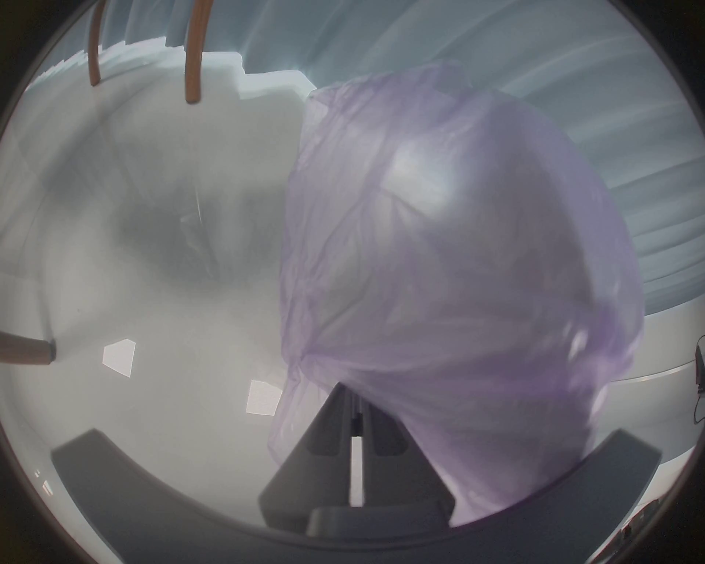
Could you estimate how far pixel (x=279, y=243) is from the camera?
Roughly 202 millimetres from the viewpoint.

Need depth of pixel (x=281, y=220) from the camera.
About 204 millimetres.

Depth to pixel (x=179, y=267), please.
Roughly 163 millimetres.

